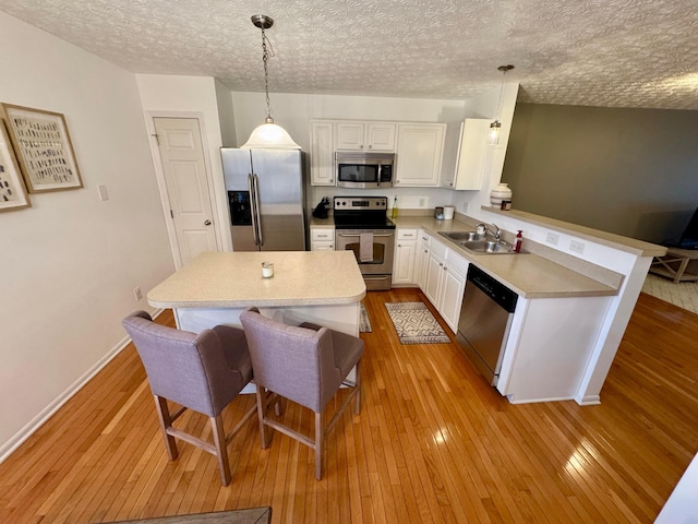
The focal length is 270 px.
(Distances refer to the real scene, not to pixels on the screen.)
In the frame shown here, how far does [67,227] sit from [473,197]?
400 cm

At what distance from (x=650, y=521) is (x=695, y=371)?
187cm

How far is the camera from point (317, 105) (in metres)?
3.56

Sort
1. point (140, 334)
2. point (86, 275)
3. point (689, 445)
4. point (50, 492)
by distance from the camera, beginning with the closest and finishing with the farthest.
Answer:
1. point (140, 334)
2. point (50, 492)
3. point (689, 445)
4. point (86, 275)

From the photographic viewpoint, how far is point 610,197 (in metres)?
4.08

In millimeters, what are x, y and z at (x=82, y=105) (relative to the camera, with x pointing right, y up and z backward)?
(-2159, 1267, -2168)

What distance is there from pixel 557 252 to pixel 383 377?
1742mm

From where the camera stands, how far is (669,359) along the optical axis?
2.46m

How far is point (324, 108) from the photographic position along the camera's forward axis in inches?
141

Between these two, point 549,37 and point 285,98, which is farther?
point 285,98

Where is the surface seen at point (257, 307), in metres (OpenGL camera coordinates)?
(-0.55, -0.27, -1.60)

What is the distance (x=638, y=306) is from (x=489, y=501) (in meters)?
3.63

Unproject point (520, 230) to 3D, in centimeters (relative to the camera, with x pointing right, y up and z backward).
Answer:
(161, 29, -250)

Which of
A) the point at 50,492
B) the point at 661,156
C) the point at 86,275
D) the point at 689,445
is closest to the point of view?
the point at 50,492

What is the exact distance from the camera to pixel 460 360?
7.93ft

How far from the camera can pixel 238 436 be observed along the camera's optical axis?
1710 millimetres

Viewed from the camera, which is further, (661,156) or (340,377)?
(661,156)

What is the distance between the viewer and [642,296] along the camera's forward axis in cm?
367

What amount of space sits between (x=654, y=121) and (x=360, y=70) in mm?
4442

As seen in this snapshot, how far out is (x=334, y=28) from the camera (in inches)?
71.7

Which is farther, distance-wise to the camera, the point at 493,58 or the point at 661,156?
the point at 661,156

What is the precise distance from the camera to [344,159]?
11.1ft

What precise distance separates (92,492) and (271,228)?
2480 mm
